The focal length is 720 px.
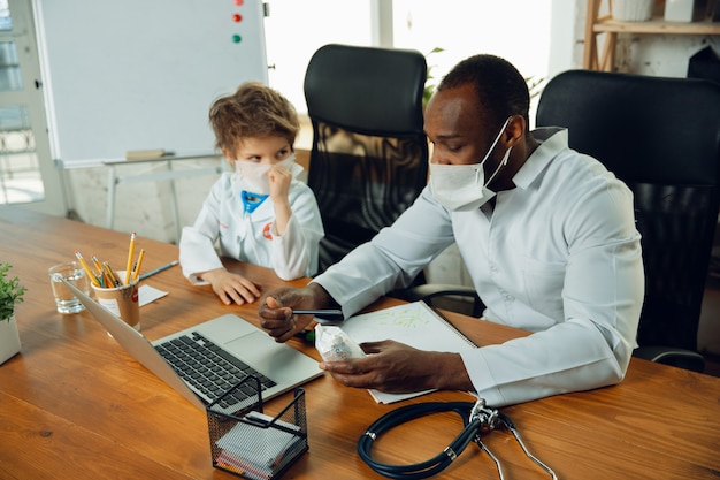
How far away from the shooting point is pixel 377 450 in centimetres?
102

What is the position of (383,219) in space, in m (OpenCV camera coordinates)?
(0.07, -0.06, 2.11)

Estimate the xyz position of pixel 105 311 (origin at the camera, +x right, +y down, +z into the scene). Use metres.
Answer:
(-0.41, 0.11, 1.15)

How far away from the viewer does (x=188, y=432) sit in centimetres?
108

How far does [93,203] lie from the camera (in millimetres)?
3863

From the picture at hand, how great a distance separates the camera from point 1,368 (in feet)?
4.26

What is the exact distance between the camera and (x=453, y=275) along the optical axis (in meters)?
3.10

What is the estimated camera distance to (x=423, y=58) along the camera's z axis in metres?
1.91

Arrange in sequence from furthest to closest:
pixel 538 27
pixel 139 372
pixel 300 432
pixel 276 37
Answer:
pixel 276 37, pixel 538 27, pixel 139 372, pixel 300 432

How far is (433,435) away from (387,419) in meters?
0.07

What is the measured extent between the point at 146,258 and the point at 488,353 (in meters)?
0.98

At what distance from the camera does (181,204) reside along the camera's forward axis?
3852 mm

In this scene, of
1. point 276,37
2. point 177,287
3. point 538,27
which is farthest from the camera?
point 276,37

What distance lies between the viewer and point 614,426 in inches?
41.6

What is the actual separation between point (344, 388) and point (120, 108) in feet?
7.18

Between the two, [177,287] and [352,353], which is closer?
[352,353]

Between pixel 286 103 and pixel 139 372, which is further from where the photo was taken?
pixel 286 103

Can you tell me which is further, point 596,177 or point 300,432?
point 596,177

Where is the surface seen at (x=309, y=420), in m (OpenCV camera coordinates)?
(-0.08, 0.28, 1.10)

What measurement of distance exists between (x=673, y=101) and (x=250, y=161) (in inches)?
38.5

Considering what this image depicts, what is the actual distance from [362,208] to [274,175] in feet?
1.51

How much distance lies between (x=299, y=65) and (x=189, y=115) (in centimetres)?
66

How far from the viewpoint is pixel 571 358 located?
1149 mm
